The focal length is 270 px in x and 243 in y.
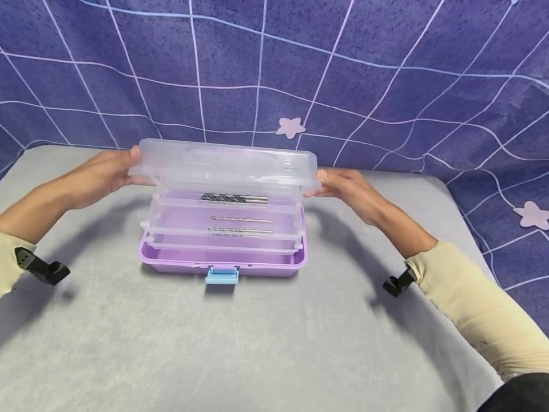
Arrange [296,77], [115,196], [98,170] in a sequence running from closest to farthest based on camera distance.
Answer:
[98,170] → [296,77] → [115,196]

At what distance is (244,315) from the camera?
0.445 m

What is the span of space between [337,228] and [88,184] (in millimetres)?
441

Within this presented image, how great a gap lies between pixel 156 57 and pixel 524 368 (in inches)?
25.46

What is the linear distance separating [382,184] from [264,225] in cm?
38.8

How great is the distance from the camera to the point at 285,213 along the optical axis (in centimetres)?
44.9

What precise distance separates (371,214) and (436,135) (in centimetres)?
28.8

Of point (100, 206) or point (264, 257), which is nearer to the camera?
point (264, 257)

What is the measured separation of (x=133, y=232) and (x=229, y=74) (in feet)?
1.185

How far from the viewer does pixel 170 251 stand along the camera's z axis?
48.8 centimetres

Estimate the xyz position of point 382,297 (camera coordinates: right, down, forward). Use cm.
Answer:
(19.3, 18.1, 48.7)

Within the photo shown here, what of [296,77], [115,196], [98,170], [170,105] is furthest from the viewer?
[115,196]

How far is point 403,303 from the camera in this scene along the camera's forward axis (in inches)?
19.03

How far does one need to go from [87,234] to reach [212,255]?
0.792 ft

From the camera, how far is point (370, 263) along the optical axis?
527 millimetres

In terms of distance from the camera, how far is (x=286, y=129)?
1.929 ft

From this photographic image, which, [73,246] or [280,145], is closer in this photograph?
[73,246]

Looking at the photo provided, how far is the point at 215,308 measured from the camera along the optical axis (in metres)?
0.445

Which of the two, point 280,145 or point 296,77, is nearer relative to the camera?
point 296,77

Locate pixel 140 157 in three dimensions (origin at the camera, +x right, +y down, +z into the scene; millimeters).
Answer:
(-171, -69, 349)

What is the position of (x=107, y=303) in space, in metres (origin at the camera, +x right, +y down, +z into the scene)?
(-0.262, 0.170, 0.431)

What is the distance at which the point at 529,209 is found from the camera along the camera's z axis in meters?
0.507

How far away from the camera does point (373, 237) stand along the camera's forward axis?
0.568m
